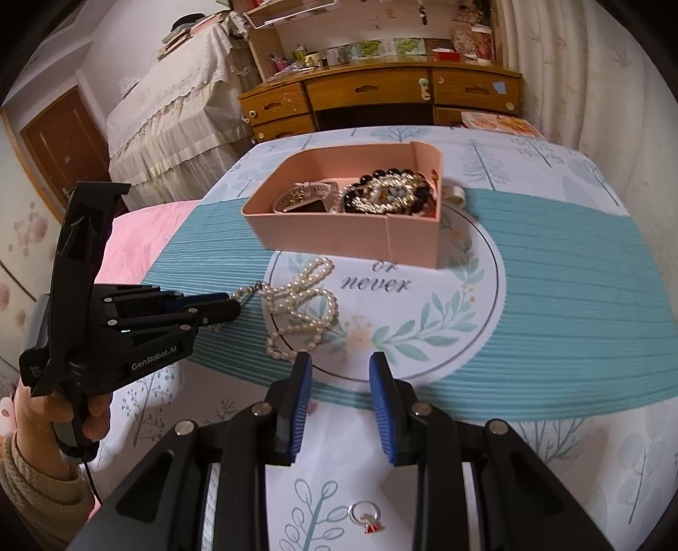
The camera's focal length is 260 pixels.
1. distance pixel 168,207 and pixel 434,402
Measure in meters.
0.947
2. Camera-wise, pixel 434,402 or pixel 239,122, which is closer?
pixel 434,402
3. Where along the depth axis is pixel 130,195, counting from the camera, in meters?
1.478
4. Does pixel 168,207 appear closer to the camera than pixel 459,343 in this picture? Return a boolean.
false
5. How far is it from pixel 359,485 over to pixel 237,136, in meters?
1.398
